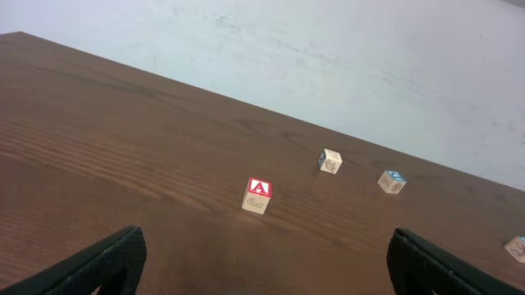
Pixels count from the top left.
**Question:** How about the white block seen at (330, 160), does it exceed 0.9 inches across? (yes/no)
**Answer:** Yes.

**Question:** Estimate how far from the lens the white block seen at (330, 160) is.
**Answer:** Approximately 45.8 centimeters.

